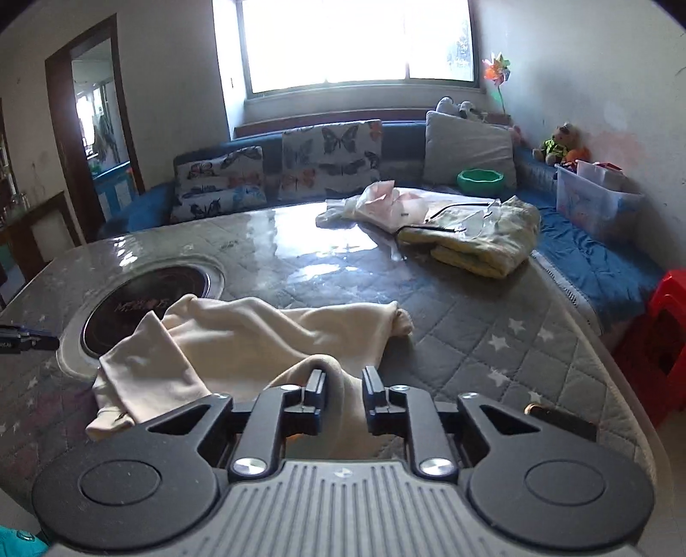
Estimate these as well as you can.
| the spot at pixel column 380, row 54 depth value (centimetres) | 210 |
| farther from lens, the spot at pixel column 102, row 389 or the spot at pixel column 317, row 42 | spot at pixel column 317, row 42 |
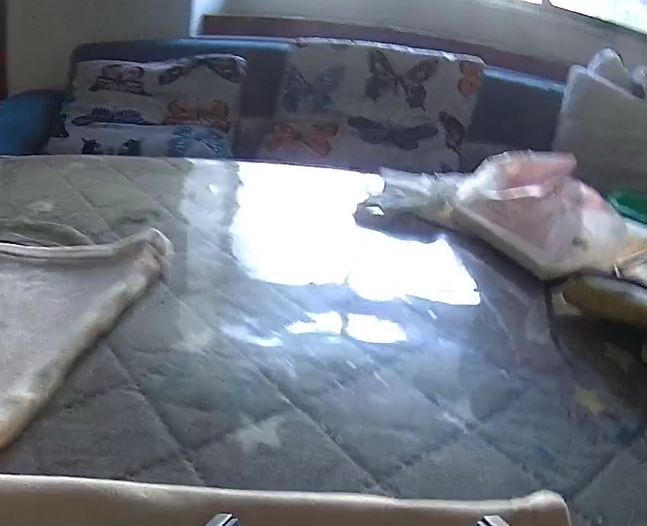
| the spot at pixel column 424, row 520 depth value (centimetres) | 16 |
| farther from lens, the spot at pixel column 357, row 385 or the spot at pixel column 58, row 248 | spot at pixel column 58, row 248 |
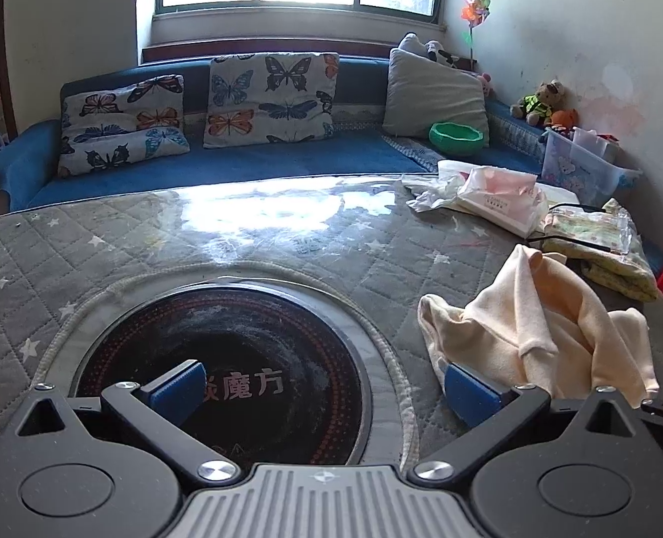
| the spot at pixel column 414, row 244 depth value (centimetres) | 42 |
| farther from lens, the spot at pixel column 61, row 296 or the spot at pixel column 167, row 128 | spot at pixel column 167, row 128 |
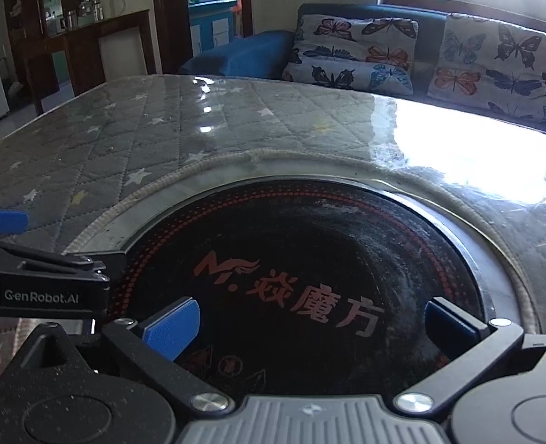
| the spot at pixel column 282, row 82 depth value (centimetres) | 48 |
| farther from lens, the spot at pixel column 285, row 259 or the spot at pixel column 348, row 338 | spot at pixel column 285, row 259 |
